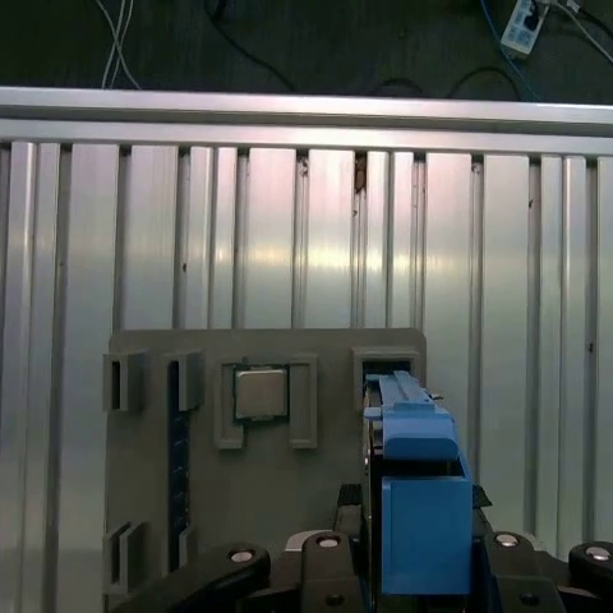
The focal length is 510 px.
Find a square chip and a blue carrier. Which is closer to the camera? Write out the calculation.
Square chip: pixel (261, 395), depth: about 32.2 cm
Blue carrier: pixel (416, 491), depth: about 11.7 cm
Comparison: 11.7 < 32.2
Closer: blue carrier
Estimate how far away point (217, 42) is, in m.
1.183
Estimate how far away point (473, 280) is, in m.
0.350
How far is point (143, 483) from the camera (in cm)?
32.7
